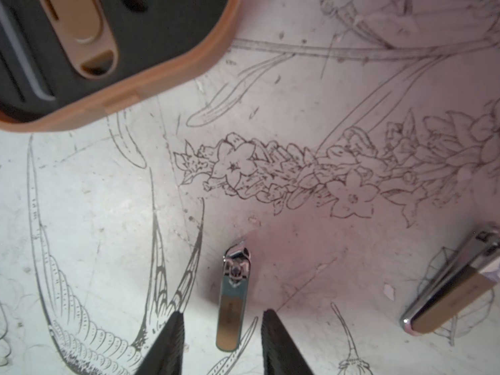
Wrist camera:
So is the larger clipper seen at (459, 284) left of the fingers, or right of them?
right
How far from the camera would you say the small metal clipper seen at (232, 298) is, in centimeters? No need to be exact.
10 cm
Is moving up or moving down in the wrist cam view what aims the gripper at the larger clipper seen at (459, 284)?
up
